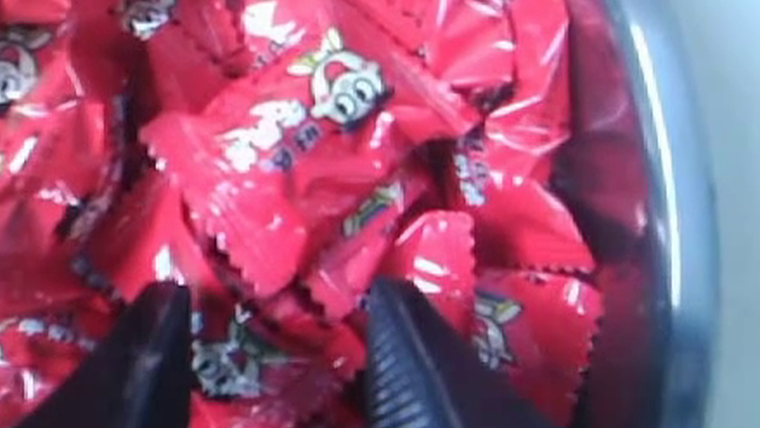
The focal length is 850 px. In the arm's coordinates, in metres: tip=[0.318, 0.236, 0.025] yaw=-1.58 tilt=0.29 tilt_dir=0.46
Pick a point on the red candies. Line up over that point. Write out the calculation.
Red candies: at (305, 104)
Going straight down, the gripper lands at: (288, 317)
Error right in the image ≈ 0.003 m
Error up in the image ≈ 0.033 m
Image right, in the arm's axes = (cos(yaw), sin(yaw)) = (cos(-1.58), sin(-1.58)) = (-0.009, -1.000)
Image up, in the arm's axes = (-sin(yaw), cos(yaw)) = (1.000, -0.009)
Move = error right * image right + error up * image up = 0.003 * (-0.009, -1.000) + 0.033 * (1.000, -0.009) = (0.033, -0.003) m
Target = tip + move = (0.318, 0.236) + (0.033, -0.003) = (0.351, 0.233) m
Length of the move = sqrt(0.033^2 + (-0.003)^2) = 0.033 m
Lined up before moving (within 0.02 m)? 0.033 >= 0.02, so no
